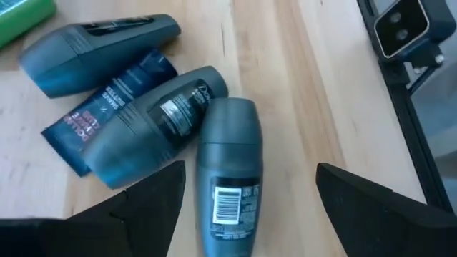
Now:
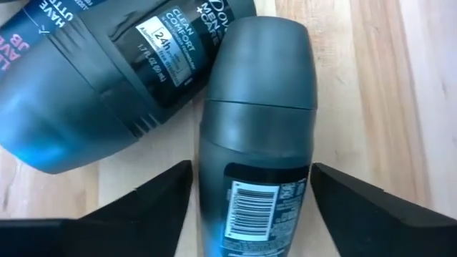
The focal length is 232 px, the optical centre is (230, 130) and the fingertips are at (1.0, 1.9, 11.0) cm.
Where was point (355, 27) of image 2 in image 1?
[293, 90]
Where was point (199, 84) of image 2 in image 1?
[194, 134]
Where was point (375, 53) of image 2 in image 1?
[307, 105]
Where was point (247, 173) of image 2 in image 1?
[222, 181]
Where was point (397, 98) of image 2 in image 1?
[324, 131]
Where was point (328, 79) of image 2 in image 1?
[277, 124]
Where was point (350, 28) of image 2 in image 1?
[289, 91]
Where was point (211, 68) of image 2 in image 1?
[200, 125]
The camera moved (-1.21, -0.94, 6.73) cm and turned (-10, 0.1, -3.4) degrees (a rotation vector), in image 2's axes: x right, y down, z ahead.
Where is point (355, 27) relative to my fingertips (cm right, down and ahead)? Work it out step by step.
Match in image 1: (293, 90)
Lens distortion: small
Corrected for the turn = (293, 90) rotated by (10, -0.1, 3.4) degrees = (299, 51)
Disparity in x = 299 - 355 = -56 px
Pixels from centre = 299 - 230 = 69 px
Depth = (focal length * move right - pixels from centre * move ahead) / disparity = (232 * (-1.21) - 69 * 6.73) / (-56) = (-280.72 - 464.37) / (-56) = -745.09 / (-56) = 13.3 cm
Right of the camera: about 7.3 cm
Down from the camera: about -6.0 cm
Offset = (right, down, depth) - fingertips = (7.3, -6.0, 13.3) - (1.0, 1.9, 11.0) = (6.3, -7.9, 2.3) cm
Would closing now pinch that exact spot? no
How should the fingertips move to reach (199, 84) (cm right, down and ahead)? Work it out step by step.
Match in image 1: (194, 134)
Lens distortion: small
Corrected for the turn = (194, 134) rotated by (10, -0.1, 3.4) degrees = (194, 91)
Disparity in y = 91 - 84 = 7 px, too small to triangulate
Depth: about 9.1 cm
Right of the camera = (x - centre x) * depth / focal length = (199 - 230) * 9.1 / 232 = -1.2 cm
Down from the camera = (y - centre y) * depth / focal length = (84 - 130) * 9.1 / 232 = -1.8 cm
Offset = (right, down, depth) - fingertips = (-1.2, -1.8, 9.1) - (1.0, 1.9, 11.0) = (-2.2, -3.7, -1.9) cm
Would closing now pinch that exact spot? no
